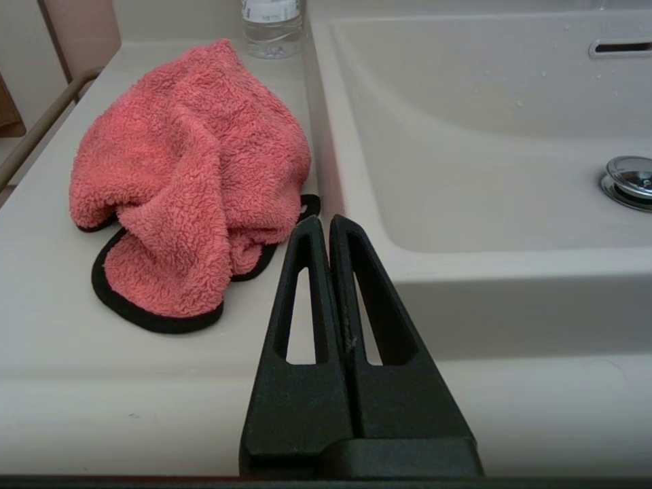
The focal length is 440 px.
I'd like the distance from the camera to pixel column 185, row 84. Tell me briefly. Measured from the camera, pixel column 185, row 84 is 23.7 centimetres away.
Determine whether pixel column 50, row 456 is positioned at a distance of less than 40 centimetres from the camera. Yes
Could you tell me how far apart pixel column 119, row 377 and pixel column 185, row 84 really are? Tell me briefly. The 3D distance between pixel column 119, row 377 and pixel column 185, row 84 comes to 15.6 centimetres.
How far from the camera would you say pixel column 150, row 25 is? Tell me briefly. From where the picture was taken, pixel column 150, row 25 is about 52.3 centimetres away.
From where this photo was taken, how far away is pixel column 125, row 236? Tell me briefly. In this image, the depth of pixel column 125, row 236 is roughly 25.3 centimetres.
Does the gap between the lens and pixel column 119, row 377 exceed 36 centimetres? No
